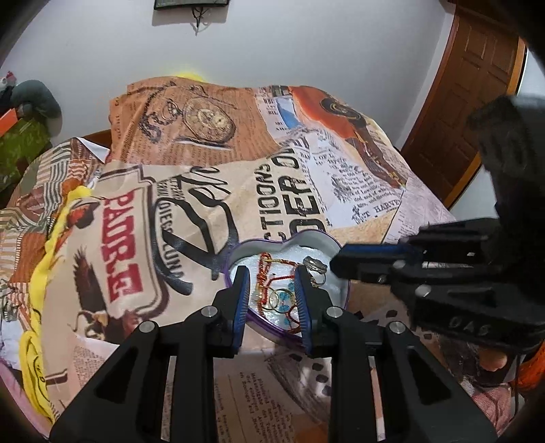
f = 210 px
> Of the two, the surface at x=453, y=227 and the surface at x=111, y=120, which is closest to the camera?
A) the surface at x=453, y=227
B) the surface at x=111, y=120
A) the surface at x=453, y=227
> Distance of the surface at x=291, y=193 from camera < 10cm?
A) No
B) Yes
A) No
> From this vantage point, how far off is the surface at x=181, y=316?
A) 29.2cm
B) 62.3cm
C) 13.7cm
C) 13.7cm
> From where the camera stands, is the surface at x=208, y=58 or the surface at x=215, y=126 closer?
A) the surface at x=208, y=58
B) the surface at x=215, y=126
B) the surface at x=215, y=126
